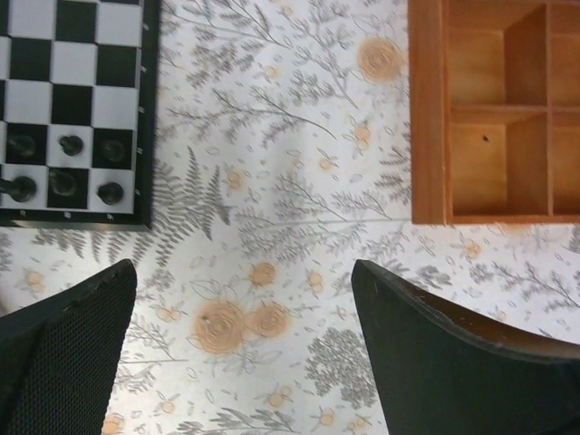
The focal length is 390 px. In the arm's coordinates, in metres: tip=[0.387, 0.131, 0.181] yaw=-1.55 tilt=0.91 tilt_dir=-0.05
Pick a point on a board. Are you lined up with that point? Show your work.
Board: at (18, 72)
Going straight down, the gripper lands at: (228, 250)
Gap right in the image ≈ -0.159 m
Gap up in the image ≈ 0.135 m
Image right, in the arm's axes = (cos(yaw), sin(yaw)) = (cos(-1.55), sin(-1.55)) = (0.021, -1.000)
Image up, in the arm's axes = (-sin(yaw), cos(yaw)) = (1.000, 0.021)
Move = gap right * image right + gap up * image up = -0.159 * (0.021, -1.000) + 0.135 * (1.000, 0.021) = (0.132, 0.162) m
Target = tip + move = (0.387, 0.131) + (0.132, 0.162) = (0.519, 0.293) m
Length of the move = sqrt(0.132^2 + 0.162^2) = 0.209 m
Lined up (within 0.02 m)? 0.209 >= 0.02, so no
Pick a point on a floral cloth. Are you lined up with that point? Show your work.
Floral cloth: at (282, 171)
Going straight down, the gripper lands at: (228, 250)
Gap right in the image ≈ 0.045 m
Gap up in the image ≈ 0.065 m
Image right, in the arm's axes = (cos(yaw), sin(yaw)) = (cos(-1.55), sin(-1.55)) = (0.021, -1.000)
Image up, in the arm's axes = (-sin(yaw), cos(yaw)) = (1.000, 0.021)
Move = gap right * image right + gap up * image up = 0.045 * (0.021, -1.000) + 0.065 * (1.000, 0.021) = (0.066, -0.044) m
Target = tip + move = (0.387, 0.131) + (0.066, -0.044) = (0.453, 0.087) m
Length of the move = sqrt(0.066^2 + (-0.044)^2) = 0.079 m
Lined up (within 0.02 m)? 0.079 >= 0.02, so no
